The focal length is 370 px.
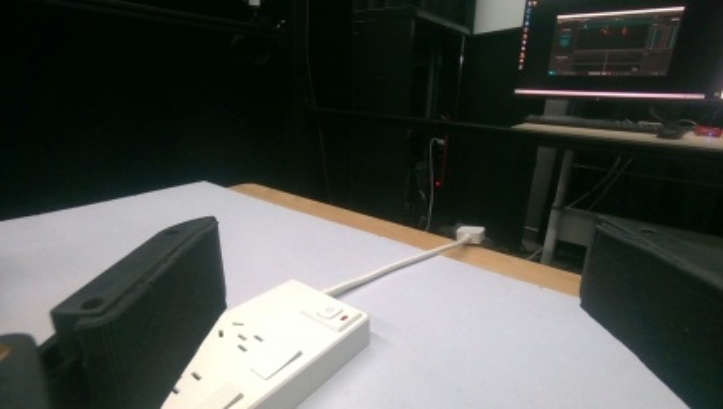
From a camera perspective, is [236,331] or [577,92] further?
[577,92]

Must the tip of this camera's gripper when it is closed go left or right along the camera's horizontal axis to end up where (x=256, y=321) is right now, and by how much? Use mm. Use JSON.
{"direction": "left", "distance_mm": 85}

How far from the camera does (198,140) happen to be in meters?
1.06

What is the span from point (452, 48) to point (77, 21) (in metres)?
1.85

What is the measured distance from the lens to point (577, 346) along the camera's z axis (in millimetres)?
293

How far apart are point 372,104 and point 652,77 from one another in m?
1.10

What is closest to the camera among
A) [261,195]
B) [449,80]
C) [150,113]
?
[261,195]

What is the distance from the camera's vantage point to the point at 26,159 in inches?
29.31

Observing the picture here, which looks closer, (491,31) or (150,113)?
(150,113)

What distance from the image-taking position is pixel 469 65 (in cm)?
214.1

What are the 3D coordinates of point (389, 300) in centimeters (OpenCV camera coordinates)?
(2.7, 9.1, 34.8)

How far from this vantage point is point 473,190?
85.96 inches

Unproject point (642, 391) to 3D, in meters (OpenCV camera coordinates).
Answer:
(0.191, 0.128, 0.251)

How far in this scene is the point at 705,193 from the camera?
1600 mm

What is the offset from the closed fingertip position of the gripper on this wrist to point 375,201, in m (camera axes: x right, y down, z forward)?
(0.064, -0.018, 1.723)

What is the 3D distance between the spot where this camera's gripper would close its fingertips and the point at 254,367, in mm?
164

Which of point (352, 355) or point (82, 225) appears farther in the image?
point (82, 225)

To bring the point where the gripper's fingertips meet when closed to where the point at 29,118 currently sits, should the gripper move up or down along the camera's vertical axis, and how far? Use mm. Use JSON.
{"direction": "up", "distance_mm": 178}

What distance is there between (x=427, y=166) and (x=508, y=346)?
1946 millimetres

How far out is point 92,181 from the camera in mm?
849

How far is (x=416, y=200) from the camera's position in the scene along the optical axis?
2.15 metres

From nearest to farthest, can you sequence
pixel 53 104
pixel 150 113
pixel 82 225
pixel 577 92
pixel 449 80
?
pixel 82 225
pixel 53 104
pixel 150 113
pixel 577 92
pixel 449 80

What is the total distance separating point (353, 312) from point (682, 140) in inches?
48.90

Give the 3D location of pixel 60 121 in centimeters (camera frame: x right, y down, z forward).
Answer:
(-63.6, -17.4, 77.8)

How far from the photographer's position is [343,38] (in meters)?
1.60

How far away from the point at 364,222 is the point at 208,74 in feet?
2.42

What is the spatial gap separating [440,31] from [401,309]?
1.91 meters
